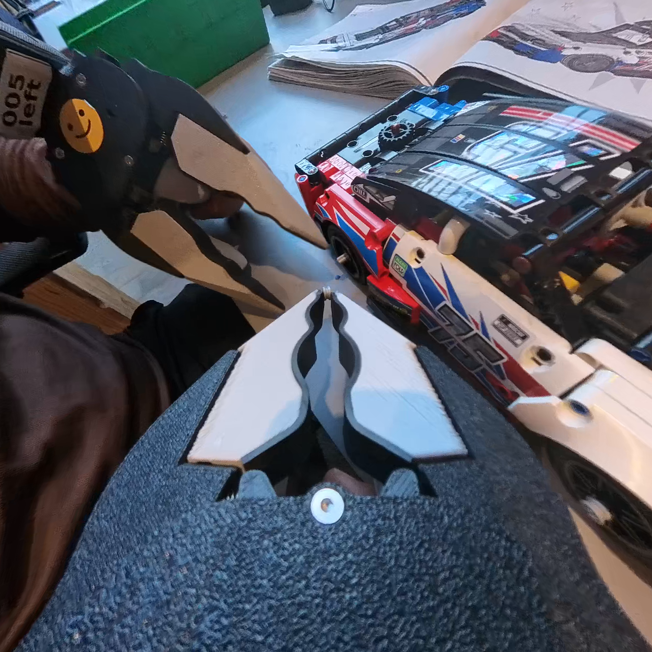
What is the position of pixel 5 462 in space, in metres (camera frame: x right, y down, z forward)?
(-0.183, 0.079, 0.168)

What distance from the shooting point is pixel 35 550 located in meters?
0.166

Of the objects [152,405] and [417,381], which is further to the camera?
[152,405]

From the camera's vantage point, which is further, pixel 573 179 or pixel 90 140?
pixel 90 140

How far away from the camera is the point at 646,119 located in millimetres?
180

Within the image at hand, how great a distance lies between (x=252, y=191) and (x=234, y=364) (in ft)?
0.354

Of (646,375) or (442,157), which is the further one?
(442,157)

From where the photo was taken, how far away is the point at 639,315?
9.0 centimetres

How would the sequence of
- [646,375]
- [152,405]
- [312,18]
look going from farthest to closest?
[312,18], [152,405], [646,375]

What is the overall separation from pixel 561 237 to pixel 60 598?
0.147 metres

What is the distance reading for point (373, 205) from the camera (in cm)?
14.9

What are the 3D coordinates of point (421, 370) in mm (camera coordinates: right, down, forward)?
(30, 14, 87)

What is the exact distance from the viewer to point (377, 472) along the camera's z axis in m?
0.071

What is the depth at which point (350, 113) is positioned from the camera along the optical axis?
30.3 centimetres

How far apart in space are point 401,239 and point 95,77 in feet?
0.578

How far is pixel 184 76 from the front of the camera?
0.444 m

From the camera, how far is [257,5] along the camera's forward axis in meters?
0.432

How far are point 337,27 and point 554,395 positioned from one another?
0.553 meters

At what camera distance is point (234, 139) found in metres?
0.150

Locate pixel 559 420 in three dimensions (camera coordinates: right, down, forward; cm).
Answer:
(7.5, 3.0, 9.0)

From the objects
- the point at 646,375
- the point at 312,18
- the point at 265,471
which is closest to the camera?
the point at 265,471

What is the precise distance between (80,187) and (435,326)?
0.213 m
